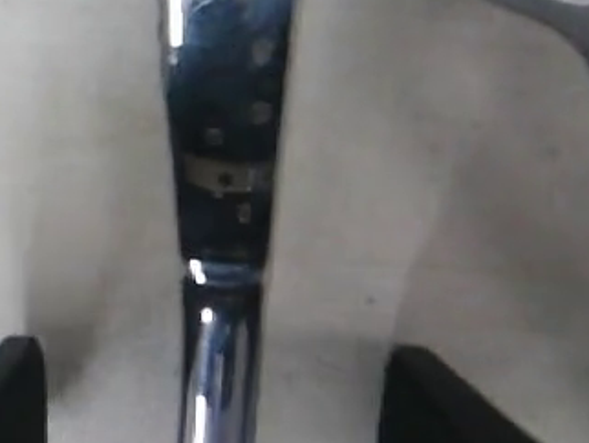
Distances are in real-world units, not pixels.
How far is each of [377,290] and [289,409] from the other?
23 millimetres

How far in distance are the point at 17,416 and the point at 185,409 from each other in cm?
3.6

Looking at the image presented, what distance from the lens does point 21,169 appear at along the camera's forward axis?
0.118m

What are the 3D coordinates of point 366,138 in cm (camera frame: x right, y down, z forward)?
(0.9, -1.1, 11.6)

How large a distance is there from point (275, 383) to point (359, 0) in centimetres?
5.5

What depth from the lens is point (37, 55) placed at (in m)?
0.111

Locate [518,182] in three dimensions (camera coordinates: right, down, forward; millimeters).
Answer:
(28, -5, 118)

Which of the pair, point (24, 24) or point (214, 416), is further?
point (214, 416)

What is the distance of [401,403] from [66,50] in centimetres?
6.0

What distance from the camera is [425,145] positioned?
0.116m

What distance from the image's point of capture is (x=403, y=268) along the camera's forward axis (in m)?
0.123

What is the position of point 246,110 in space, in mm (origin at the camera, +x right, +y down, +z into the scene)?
(-6, -14, 110)

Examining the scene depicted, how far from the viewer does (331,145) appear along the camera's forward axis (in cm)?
11.6

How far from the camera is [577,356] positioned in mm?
128

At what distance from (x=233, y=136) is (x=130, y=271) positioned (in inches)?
1.03

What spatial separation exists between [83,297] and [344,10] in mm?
53

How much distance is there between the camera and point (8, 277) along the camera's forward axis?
12.4 centimetres

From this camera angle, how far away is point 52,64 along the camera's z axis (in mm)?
112

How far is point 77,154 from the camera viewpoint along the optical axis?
11.7 cm
